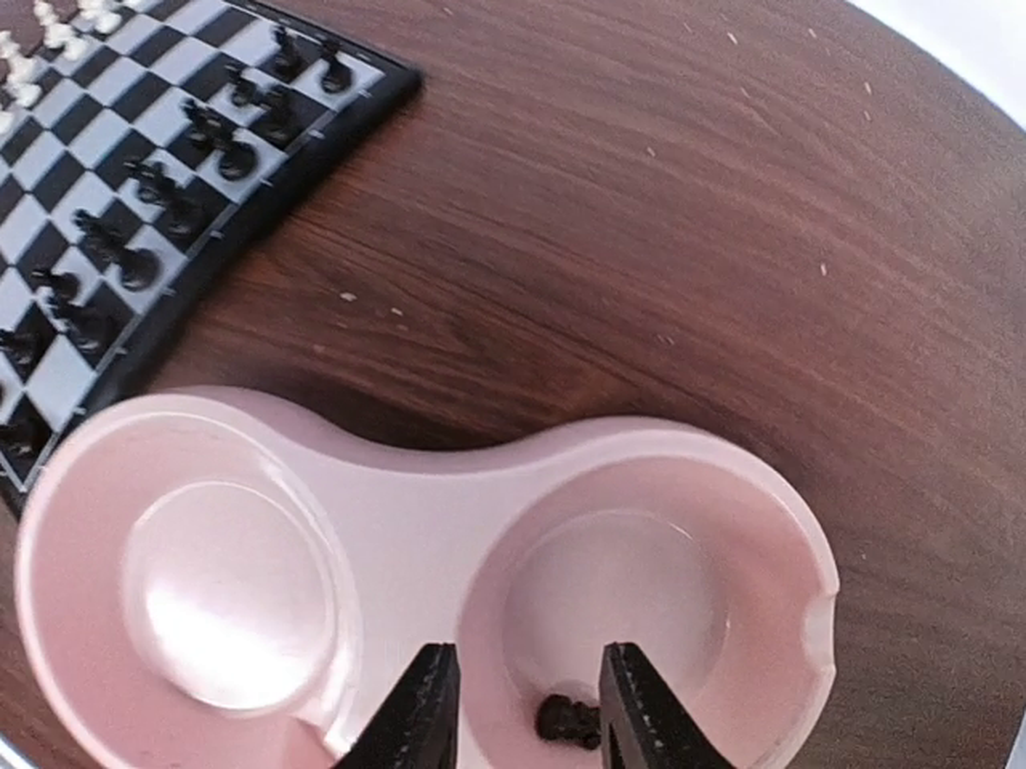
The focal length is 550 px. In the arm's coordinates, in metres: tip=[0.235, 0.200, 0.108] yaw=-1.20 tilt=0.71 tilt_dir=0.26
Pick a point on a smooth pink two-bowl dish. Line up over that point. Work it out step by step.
Smooth pink two-bowl dish: at (241, 567)
Where the gripper would land: (505, 609)
Offset right in the picture ≈ -0.097 m
Offset up in the picture ≈ 0.012 m
Picture right, in the arm's axes = (cos(yaw), sin(yaw)) = (cos(-1.20), sin(-1.20)) = (0.362, -0.932)
Picture up, in the arm's axes = (-sin(yaw), cos(yaw)) = (0.932, 0.362)
Move = offset right · picture right + offset up · picture up = -0.097 · (0.362, -0.932) + 0.012 · (0.932, 0.362) = (-0.024, 0.095) m
Goal = tip + move = (0.235, 0.200) + (-0.024, 0.095) = (0.211, 0.295) m
Length of the move = √((-0.024)² + 0.095²) = 0.098 m
Already lined up (within 0.02 m)? 0.098 ≥ 0.02, so no
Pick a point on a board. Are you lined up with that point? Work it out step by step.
Board: at (108, 111)
Where the gripper would land: (505, 609)
Offset right in the picture ≈ -0.216 m
Offset up in the picture ≈ 0.230 m
Picture right, in the arm's axes = (cos(yaw), sin(yaw)) = (cos(-1.20), sin(-1.20)) = (0.362, -0.932)
Picture up, in the arm's axes = (-sin(yaw), cos(yaw)) = (0.932, 0.362)
Move = offset right · picture right + offset up · picture up = -0.216 · (0.362, -0.932) + 0.230 · (0.932, 0.362) = (0.136, 0.285) m
Goal = tip + move = (0.235, 0.200) + (0.136, 0.285) = (0.371, 0.485) m
Length of the move = √(0.136² + 0.285²) = 0.316 m
Lined up (within 0.02 m)? 0.316 ≥ 0.02, so no
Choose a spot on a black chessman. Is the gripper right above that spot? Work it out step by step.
Black chessman: at (337, 79)
Where the gripper would land: (505, 609)
Offset right in the picture ≈ -0.079 m
Offset up in the picture ≈ 0.229 m
Picture right, in the arm's axes = (cos(yaw), sin(yaw)) = (cos(-1.20), sin(-1.20)) = (0.362, -0.932)
Picture up, in the arm's axes = (-sin(yaw), cos(yaw)) = (0.932, 0.362)
Move = offset right · picture right + offset up · picture up = -0.079 · (0.362, -0.932) + 0.229 · (0.932, 0.362) = (0.185, 0.157) m
Goal = tip + move = (0.235, 0.200) + (0.185, 0.157) = (0.420, 0.357) m
Length of the move = √(0.185² + 0.157²) = 0.243 m
Lined up (within 0.02 m)? 0.243 ≥ 0.02, so no
